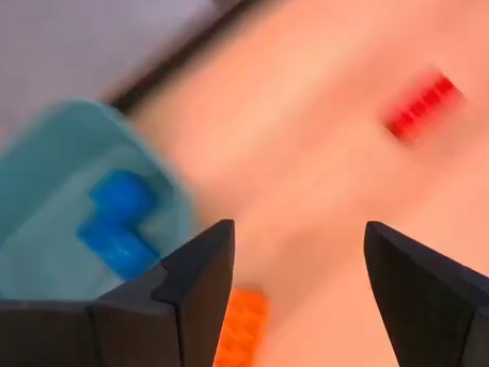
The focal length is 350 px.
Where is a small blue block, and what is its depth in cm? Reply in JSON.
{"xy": [119, 245], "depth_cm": 27.2}
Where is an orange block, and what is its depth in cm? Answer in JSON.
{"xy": [247, 315], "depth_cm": 28.2}
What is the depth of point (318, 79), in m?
0.327
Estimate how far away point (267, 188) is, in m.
0.314
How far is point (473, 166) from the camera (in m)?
0.308
